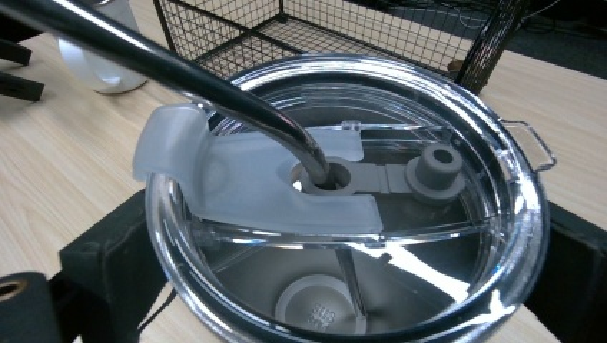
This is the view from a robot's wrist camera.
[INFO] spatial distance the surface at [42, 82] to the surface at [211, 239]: 466 millimetres
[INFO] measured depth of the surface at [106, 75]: 345 millimetres
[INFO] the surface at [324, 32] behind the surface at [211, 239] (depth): 393 millimetres
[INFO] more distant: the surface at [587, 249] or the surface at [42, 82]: The surface at [42, 82]
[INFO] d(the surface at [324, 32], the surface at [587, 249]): 462 millimetres
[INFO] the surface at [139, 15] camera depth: 504 millimetres
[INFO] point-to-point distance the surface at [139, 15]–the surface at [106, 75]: 222 millimetres
